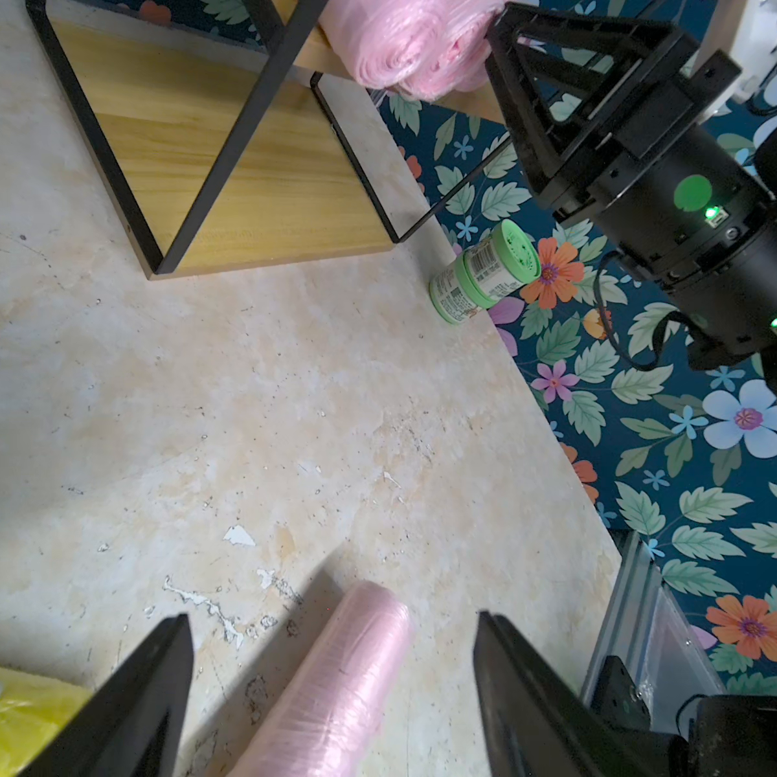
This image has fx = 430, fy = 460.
[request] Going from the bottom of the image toward the top, which do you get to later: the pale pink roll at (382, 33) or the outermost pink roll at (321, 724)?
[reply] the pale pink roll
[request] Suppose the gripper picks items starting from the bottom of the frame and working up. Which of the pale pink roll at (382, 33) or the outermost pink roll at (321, 724) does it pick first?
[reply] the outermost pink roll
